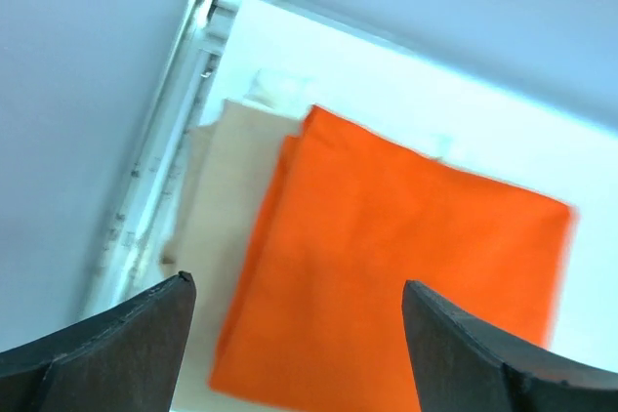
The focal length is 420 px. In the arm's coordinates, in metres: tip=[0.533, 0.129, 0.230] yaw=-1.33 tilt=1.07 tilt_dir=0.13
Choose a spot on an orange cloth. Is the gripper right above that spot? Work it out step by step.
Orange cloth: pixel (377, 219)
Going straight down, the gripper lands at: (261, 300)
Offset right in the picture ≈ 0.088 m
Offset up in the picture ≈ 0.063 m
Picture right, in the arm's axes = (cos(yaw), sin(yaw)) = (cos(-1.33), sin(-1.33)) = (0.238, -0.971)
Picture up, in the arm's axes = (-sin(yaw), cos(yaw)) = (0.971, 0.238)
Move = offset right · picture right + offset up · picture up = 0.088 · (0.238, -0.971) + 0.063 · (0.971, 0.238) = (0.082, -0.070) m
Target = tip + move = (0.533, 0.129) + (0.082, -0.070) = (0.615, 0.059) m
Length of the move = √(0.082² + (-0.070)²) = 0.108 m
Lined up (within 0.02 m)? 0.108 ≥ 0.02, so no
